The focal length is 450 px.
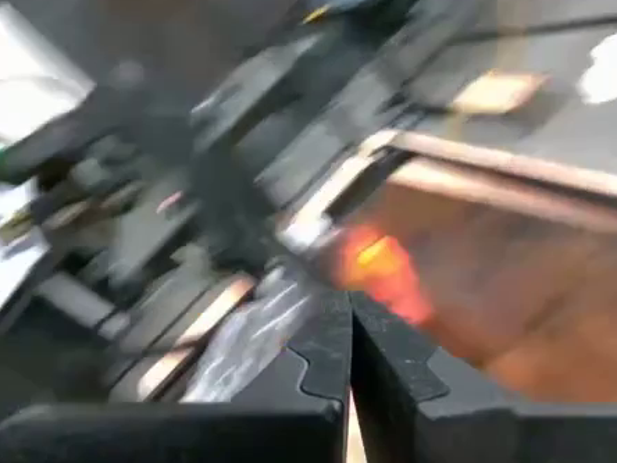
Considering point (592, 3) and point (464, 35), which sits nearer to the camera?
point (592, 3)

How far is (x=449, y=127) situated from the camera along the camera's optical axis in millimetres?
2358

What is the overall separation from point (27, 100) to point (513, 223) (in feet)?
10.510

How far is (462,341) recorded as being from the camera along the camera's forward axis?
38.5 cm

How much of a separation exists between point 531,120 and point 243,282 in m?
1.667

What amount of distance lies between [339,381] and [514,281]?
0.370m

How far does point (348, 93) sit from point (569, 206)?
342.0 cm

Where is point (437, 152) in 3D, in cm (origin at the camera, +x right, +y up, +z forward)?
(22.5, 13.9, 79.1)

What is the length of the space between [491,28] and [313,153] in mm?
1407

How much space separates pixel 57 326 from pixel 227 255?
8.807 feet

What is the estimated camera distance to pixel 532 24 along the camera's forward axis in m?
2.495

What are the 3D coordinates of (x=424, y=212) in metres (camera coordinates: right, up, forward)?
(0.137, 0.023, 0.533)

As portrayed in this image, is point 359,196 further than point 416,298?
Yes

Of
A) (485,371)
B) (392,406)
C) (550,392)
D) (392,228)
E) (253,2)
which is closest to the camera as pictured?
(392,406)

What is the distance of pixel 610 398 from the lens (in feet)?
0.940

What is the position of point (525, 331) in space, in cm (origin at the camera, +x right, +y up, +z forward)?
(17.0, -7.8, 35.3)

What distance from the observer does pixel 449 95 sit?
2.575 meters

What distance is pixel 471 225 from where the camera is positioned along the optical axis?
46.6 centimetres

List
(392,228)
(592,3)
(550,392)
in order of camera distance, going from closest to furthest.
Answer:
(550,392) → (392,228) → (592,3)

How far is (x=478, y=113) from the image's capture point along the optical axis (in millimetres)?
2258

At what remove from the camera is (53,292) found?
2.956m

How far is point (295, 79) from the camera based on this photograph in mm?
1141

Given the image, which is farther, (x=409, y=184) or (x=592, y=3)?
(x=592, y=3)
